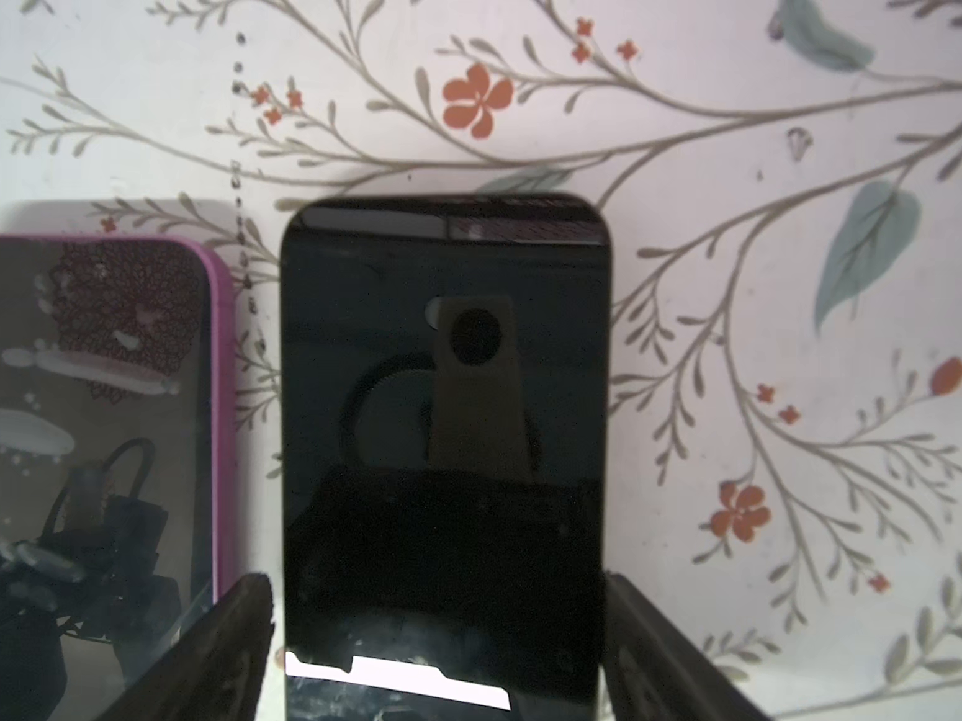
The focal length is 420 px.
Input: Mirror the photo across its vertical centre line. From the black phone at 444,298, which way is the pink-edged phone at 88,337 now, left or right?
Output: right
Input: If the black phone at 444,298 is nudged a bit to the right in the camera view, does the horizontal gap between it and the pink-edged phone at 88,337 shrink?
Output: no
